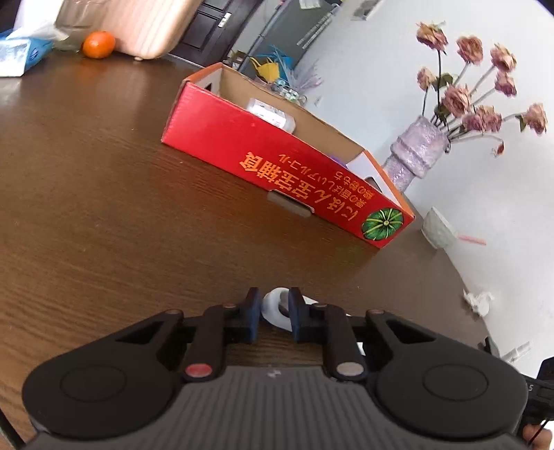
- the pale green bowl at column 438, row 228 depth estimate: 21.6 inches.
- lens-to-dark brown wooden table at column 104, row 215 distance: 5.6 inches.
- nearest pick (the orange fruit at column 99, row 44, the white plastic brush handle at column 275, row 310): The white plastic brush handle.
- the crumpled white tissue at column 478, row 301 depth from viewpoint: 18.1 inches.
